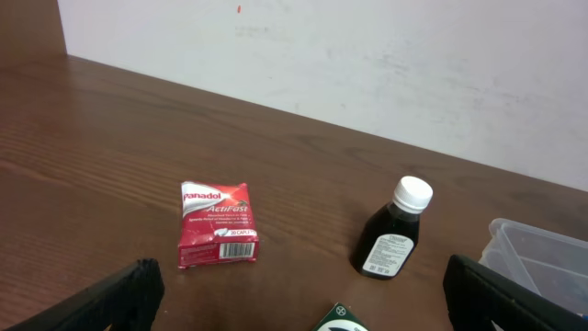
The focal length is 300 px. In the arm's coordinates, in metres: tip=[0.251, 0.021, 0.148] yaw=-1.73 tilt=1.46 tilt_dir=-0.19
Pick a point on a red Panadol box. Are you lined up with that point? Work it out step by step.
Red Panadol box: at (218, 223)
Where the gripper would land, going straight down: below the image
Offset right in the image: about -0.042 m
Offset up in the image: about 0.142 m
Image right, in the arm's axes = (cos(yaw), sin(yaw)) = (cos(-1.73), sin(-1.73)) = (-0.159, -0.987)
Image up, in the arm's axes = (-sin(yaw), cos(yaw)) = (0.987, -0.159)
Move = offset right * image right + offset up * image up = -0.042 * (-0.159, -0.987) + 0.142 * (0.987, -0.159) = (0.147, 0.019) m
Target = tip + move = (0.251, 0.021) + (0.147, 0.019) = (0.398, 0.040) m
Length of the move = sqrt(0.147^2 + 0.019^2) = 0.148 m
Lined up (within 0.02 m)? 0.148 >= 0.02, so no
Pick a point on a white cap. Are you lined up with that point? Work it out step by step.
White cap: at (412, 194)
Where the gripper would land, going straight down: below the image
Offset right in the image: about 0.116 m
Offset up in the image: about 0.140 m
Image right, in the arm's axes = (cos(yaw), sin(yaw)) = (cos(-1.73), sin(-1.73)) = (-0.159, -0.987)
Image up, in the arm's axes = (-sin(yaw), cos(yaw)) = (0.987, -0.159)
Move = offset right * image right + offset up * image up = 0.116 * (-0.159, -0.987) + 0.140 * (0.987, -0.159) = (0.120, -0.137) m
Target = tip + move = (0.251, 0.021) + (0.120, -0.137) = (0.371, -0.116) m
Length of the move = sqrt(0.120^2 + (-0.137)^2) = 0.182 m
Lined up (within 0.02 m)? 0.182 >= 0.02, so no
